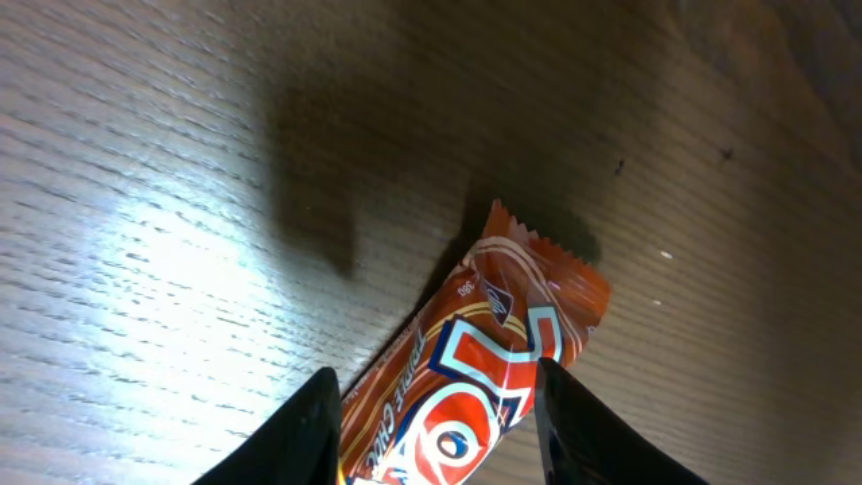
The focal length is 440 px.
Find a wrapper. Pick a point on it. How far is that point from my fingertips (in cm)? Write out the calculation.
Where the fingertips would meet: pixel (426, 401), depth ≈ 9.5 cm
Wrapper: pixel (441, 396), depth ≈ 11.0 cm
Ahead = object depth − fingertip depth = 11.0 − 9.5 = 1.5 cm
Right of the fingertips ≈ 0.4 cm
Down from the fingertips ≈ 0.5 cm
Total distance = √(ahead² + right² + down²) = √(1.5² + 0.4² + 0.5²) = 1.6 cm
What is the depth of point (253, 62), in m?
0.09
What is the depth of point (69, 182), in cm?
9.4
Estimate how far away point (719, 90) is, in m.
0.13
